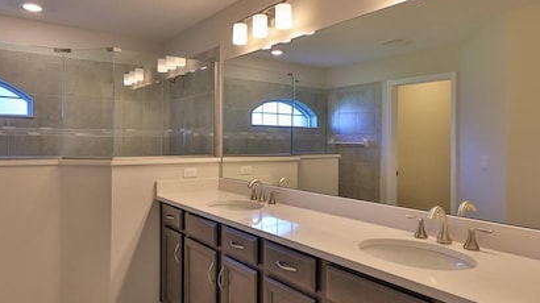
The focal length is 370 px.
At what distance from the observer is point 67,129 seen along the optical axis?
295cm

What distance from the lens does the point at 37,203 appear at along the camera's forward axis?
2.62 m

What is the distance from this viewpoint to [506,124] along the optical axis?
1549mm

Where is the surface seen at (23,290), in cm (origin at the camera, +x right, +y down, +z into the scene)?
(-176, 98, 259)

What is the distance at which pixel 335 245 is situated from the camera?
1550 mm

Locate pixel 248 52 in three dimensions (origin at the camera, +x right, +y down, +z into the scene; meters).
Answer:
(-0.18, -0.79, 2.92)

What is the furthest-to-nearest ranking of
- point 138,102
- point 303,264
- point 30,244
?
point 138,102
point 30,244
point 303,264

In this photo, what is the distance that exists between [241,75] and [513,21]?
6.40 feet

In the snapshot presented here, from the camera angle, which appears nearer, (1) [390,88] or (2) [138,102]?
(1) [390,88]

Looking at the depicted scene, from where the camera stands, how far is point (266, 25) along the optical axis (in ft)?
8.71

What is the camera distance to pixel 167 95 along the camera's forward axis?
3.38m

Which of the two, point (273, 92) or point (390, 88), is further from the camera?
point (273, 92)

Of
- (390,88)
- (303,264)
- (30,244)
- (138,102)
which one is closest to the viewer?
(303,264)

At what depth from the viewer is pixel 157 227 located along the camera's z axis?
284 centimetres

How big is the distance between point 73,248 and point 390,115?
7.76ft

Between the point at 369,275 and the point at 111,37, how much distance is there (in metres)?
3.61

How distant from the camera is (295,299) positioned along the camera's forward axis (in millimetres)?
1641

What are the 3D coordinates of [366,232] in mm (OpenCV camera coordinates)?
(448, 377, 1802)

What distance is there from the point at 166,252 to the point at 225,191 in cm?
65

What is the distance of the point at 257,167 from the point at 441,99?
1.53 m

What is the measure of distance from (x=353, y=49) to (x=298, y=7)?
1.83ft

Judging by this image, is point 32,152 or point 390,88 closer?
point 390,88

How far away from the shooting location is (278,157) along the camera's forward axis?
2.81 metres
